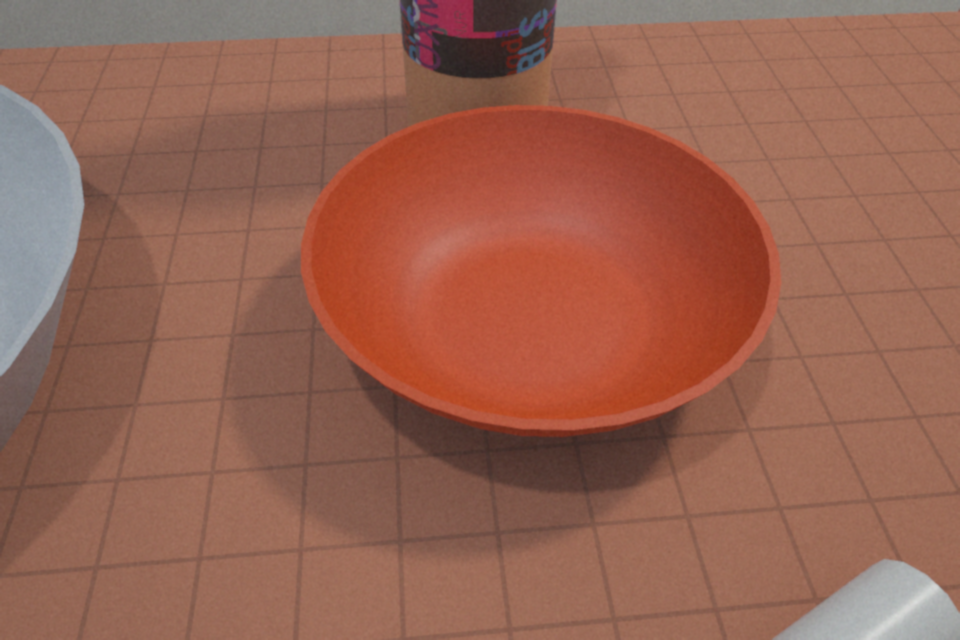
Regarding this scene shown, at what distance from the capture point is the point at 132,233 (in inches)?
11.62

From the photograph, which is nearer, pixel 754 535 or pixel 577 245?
pixel 754 535

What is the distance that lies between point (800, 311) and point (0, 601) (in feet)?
0.827

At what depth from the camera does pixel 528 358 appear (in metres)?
0.251

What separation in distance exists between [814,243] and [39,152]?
275 millimetres

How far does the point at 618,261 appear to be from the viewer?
11.01 inches

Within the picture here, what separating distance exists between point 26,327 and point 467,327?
0.125 meters

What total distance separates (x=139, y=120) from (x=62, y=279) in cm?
15.5

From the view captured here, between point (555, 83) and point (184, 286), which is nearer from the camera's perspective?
point (184, 286)

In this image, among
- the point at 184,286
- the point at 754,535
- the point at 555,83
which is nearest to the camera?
the point at 754,535

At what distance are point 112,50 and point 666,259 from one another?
29.0 cm

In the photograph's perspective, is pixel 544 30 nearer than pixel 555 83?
Yes

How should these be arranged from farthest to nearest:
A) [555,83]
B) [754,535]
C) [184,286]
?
[555,83]
[184,286]
[754,535]

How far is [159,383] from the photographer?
0.248m

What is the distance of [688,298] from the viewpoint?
10.11 inches

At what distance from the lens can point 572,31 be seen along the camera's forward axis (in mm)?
403

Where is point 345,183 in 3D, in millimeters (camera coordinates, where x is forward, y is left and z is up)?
(258, 44, 44)

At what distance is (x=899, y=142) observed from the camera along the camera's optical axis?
339mm

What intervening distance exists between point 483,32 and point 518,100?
34 mm

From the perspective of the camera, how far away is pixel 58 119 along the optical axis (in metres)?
0.345

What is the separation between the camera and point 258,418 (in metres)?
0.239

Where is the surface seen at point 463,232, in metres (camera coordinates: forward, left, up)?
(0.286, 0.006, 0.032)

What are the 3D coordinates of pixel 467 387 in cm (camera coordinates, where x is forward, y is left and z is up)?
(24.2, 0.4, -2.1)
